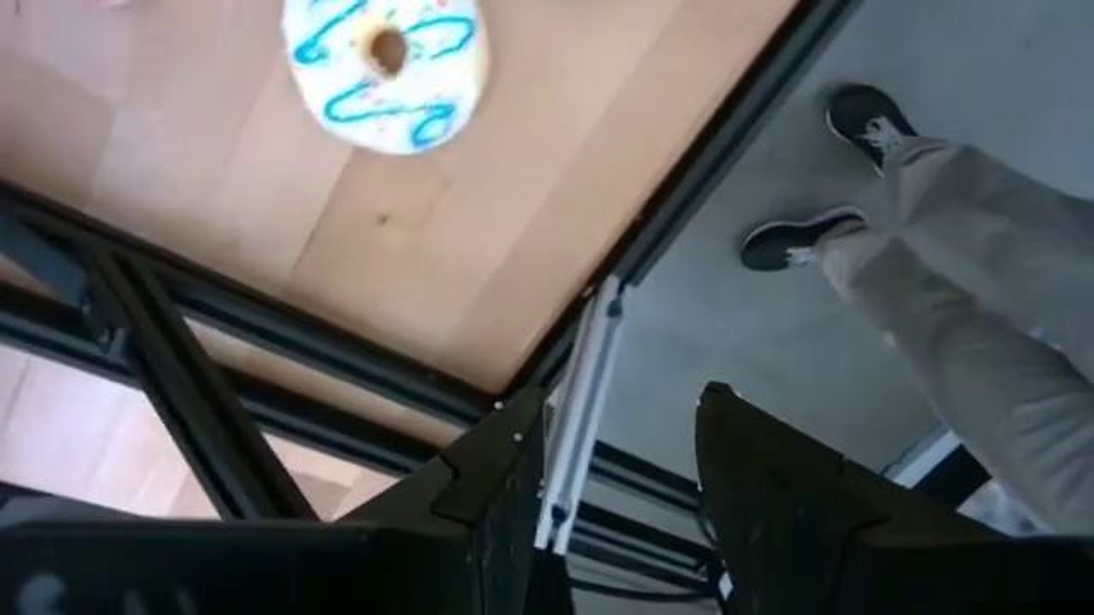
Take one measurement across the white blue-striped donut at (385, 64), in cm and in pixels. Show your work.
True size ≈ 7.5 cm
Opposite edges: (294, 76), (482, 76)
Apparent size = 482 - 294 = 188 px
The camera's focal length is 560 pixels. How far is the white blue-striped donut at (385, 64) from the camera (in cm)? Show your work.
Distance = focal length × true size / apparent size = 560 × 7.5 / 188 = 22.3 cm
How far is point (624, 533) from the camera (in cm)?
40.6
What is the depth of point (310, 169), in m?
0.269
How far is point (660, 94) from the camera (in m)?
0.278
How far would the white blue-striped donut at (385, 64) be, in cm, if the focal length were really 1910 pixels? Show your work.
Distance = focal length × true size / apparent size = 1910 × 7.5 / 188 = 76.2 cm
